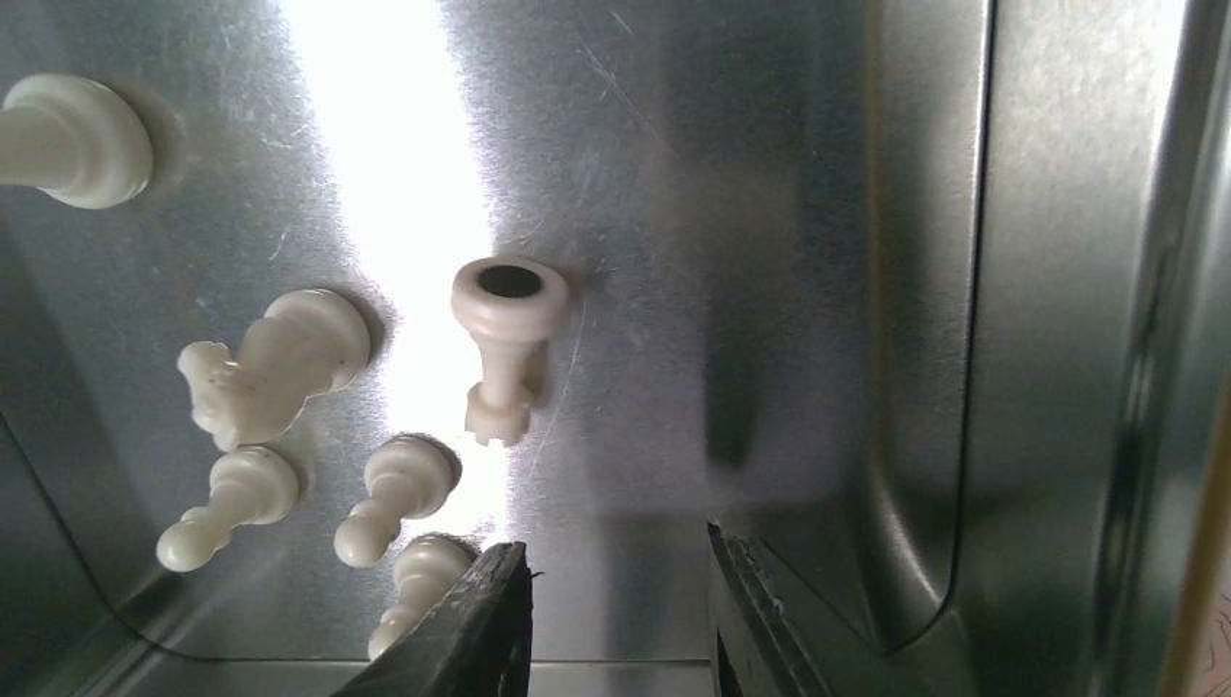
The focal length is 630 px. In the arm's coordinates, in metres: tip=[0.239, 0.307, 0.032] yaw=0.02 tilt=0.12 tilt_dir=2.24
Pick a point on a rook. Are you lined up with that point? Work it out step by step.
Rook: pixel (505, 341)
Going straight down, the gripper lands at: (639, 504)
Error right in the picture ≈ -0.020 m
Error up in the picture ≈ 0.033 m
Picture right, in the arm's axes = (cos(yaw), sin(yaw)) = (cos(0.02), sin(0.02)) = (1.000, 0.020)
Picture up, in the arm's axes = (-sin(yaw), cos(yaw)) = (-0.020, 1.000)
Move = error right × picture right + error up × picture up = -0.020 × (1.000, 0.020) + 0.033 × (-0.020, 1.000) = (-0.021, 0.033) m
Target = tip + move = (0.239, 0.307) + (-0.021, 0.033) = (0.218, 0.340) m
Length of the move = √((-0.021)² + 0.033²) = 0.039 m
Lined up (within 0.02 m)? 0.039 ≥ 0.02, so no
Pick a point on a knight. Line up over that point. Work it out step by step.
Knight: pixel (277, 363)
Going straight down, the gripper lands at: (639, 504)
Error right in the picture ≈ -0.052 m
Error up in the picture ≈ 0.033 m
Picture right, in the arm's axes = (cos(yaw), sin(yaw)) = (cos(0.02), sin(0.02)) = (1.000, 0.020)
Picture up, in the arm's axes = (-sin(yaw), cos(yaw)) = (-0.020, 1.000)
Move = error right × picture right + error up × picture up = -0.052 × (1.000, 0.020) + 0.033 × (-0.020, 1.000) = (-0.053, 0.032) m
Target = tip + move = (0.239, 0.307) + (-0.053, 0.032) = (0.186, 0.339) m
Length of the move = √((-0.053)² + 0.032²) = 0.062 m
Lined up before the move (within 0.02 m)? 0.062 ≥ 0.02, so no
